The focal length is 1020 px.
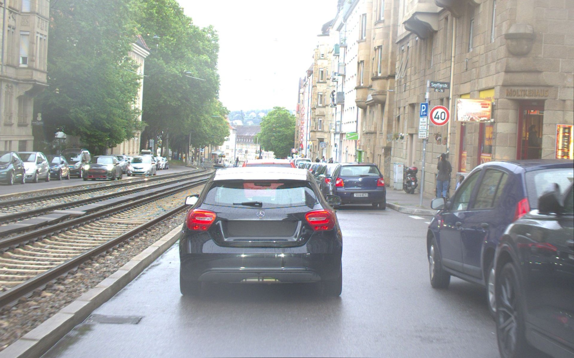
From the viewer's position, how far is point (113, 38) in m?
76.1

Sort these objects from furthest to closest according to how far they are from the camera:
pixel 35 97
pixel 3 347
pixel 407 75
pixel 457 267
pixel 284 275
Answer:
pixel 35 97 > pixel 407 75 > pixel 457 267 > pixel 284 275 > pixel 3 347

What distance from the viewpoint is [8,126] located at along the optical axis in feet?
202

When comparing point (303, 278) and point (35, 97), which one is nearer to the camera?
point (303, 278)

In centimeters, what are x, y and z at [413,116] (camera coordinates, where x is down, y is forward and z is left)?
(-300, 5266, -661)

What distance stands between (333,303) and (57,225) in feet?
38.0

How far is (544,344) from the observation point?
24.4 feet

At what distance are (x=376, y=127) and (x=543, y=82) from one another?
43.4 m

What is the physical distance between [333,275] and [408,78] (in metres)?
45.4

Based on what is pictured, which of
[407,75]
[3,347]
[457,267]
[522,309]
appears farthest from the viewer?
[407,75]

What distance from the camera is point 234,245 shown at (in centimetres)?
1043

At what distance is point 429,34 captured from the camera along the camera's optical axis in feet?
151

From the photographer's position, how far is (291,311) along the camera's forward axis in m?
10.3

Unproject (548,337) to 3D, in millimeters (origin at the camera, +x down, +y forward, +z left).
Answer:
(1026, 6525, -1677)

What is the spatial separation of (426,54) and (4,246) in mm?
35208

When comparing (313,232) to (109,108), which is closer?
(313,232)

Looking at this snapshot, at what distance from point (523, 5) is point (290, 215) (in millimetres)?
20537

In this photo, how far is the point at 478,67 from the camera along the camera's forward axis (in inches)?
1389

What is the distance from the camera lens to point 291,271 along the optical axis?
33.8ft

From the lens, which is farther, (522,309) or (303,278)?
(303,278)

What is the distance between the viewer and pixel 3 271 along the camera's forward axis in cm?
1339

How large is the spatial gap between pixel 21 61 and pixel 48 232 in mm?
48349

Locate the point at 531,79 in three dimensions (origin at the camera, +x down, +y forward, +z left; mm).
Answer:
(-2725, 29177, -7017)
